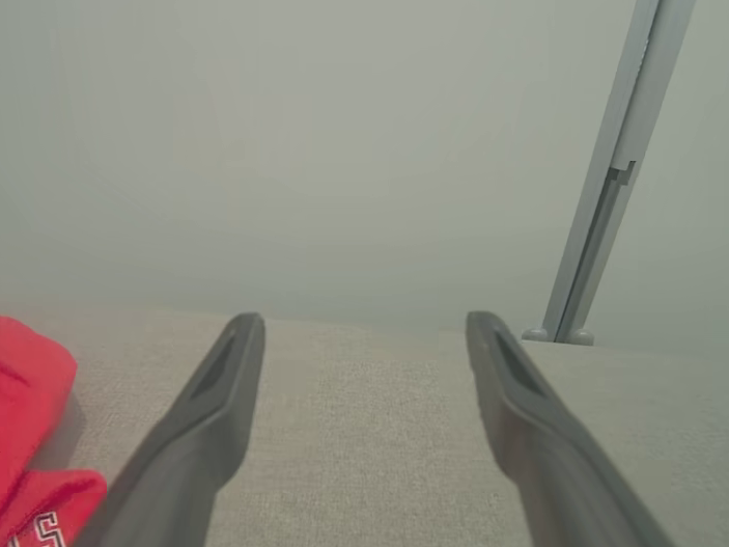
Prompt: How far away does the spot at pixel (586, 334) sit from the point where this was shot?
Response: around 78.9 cm

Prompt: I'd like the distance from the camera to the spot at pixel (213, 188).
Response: around 66.6 cm

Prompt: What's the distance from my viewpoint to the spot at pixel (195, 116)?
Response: around 62.7 cm

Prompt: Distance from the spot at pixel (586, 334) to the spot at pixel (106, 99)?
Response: around 74.8 cm

